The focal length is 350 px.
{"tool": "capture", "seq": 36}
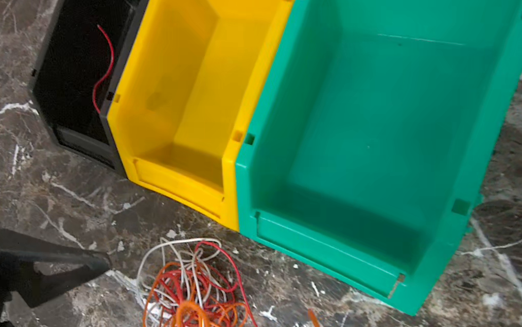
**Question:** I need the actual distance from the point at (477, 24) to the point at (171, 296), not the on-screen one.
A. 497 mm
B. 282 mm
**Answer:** B

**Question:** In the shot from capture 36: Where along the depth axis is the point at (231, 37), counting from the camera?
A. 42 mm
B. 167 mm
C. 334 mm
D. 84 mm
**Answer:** C

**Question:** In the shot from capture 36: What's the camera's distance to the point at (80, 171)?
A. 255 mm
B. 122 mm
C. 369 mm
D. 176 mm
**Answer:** C

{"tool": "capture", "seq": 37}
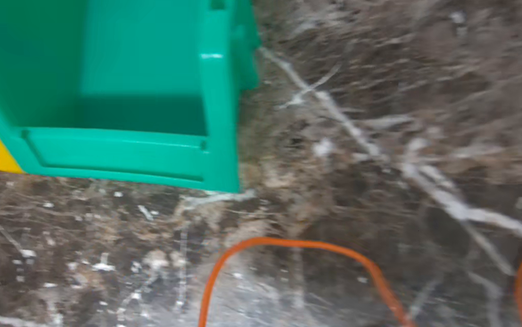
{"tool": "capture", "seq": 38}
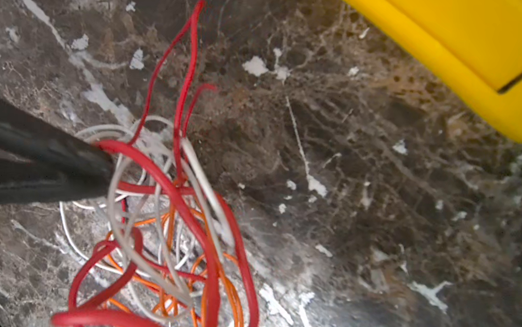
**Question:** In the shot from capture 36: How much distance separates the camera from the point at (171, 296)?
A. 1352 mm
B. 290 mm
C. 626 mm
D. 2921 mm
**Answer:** B

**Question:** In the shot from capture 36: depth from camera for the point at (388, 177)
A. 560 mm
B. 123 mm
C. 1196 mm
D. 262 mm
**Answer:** D

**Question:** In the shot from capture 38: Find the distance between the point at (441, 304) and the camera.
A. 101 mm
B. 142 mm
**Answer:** B

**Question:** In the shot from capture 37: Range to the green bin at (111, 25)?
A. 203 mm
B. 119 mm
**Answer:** A

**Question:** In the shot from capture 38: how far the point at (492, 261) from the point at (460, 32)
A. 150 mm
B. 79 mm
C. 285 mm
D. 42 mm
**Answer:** B

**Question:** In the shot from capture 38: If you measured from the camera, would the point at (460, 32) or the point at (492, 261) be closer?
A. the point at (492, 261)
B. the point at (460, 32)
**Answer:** B

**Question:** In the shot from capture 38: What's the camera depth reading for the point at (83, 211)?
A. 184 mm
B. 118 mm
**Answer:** A

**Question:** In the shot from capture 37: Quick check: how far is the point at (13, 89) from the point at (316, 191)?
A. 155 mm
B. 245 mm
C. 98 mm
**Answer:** A

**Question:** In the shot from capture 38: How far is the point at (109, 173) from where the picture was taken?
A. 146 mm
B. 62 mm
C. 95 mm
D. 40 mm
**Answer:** C

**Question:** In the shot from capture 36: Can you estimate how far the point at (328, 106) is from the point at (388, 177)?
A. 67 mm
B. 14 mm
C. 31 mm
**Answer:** A

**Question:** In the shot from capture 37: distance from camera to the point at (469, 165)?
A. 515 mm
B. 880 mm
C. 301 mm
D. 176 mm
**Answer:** D

